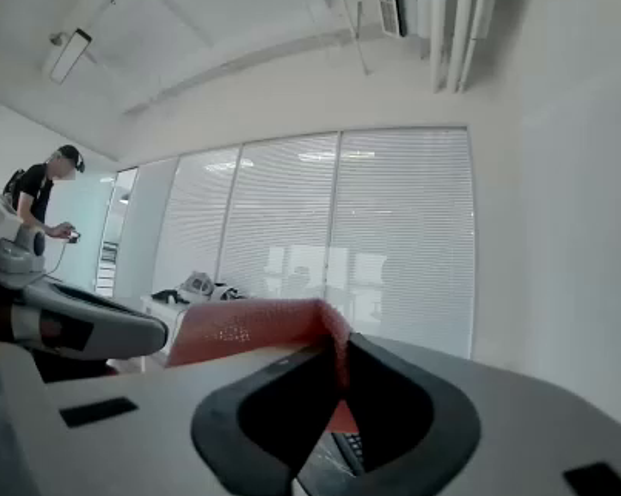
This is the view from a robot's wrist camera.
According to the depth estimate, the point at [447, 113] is 1.49 metres from the camera.
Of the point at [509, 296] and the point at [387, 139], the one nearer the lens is the point at [509, 296].
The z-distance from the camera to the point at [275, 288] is 1.96 metres.
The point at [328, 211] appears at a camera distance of 1.86 metres.
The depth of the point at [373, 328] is 1.59 metres.
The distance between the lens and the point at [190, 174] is 2.69 metres.
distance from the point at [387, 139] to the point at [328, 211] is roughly 0.79 metres
